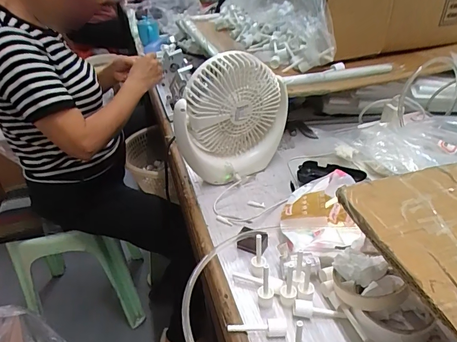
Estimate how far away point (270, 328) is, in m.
0.41
